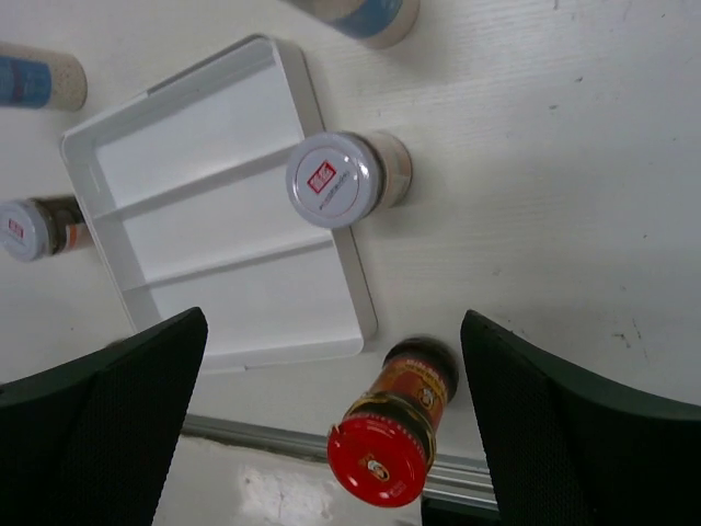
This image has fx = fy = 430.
* **the tray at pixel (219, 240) left-right offset from the fingertips:** Left: 12.7 centimeters
* **gripper advance to level with the tray:** 21.3 centimeters
